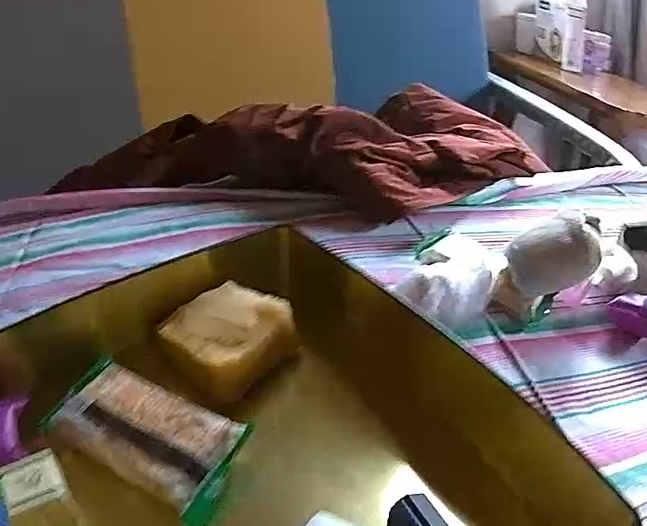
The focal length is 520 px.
**In terms of distance from the camera, by what margin does pixel (25, 51) exceed the cracker pack at (149, 432)? (Unit: inches) Just the number.**
22.9

**Compute the depth of pixel (137, 347) in camera coordinates. (Unit: inches) Just the number.**
12.1

**Say which is more distant from the camera: the green-and-white box at (31, 504) or the brown block at (229, 335).**
brown block

**What distance is there between pixel (14, 242) and the cracker pack at (149, 432)? (Unit: inches) Just the number.**
12.0

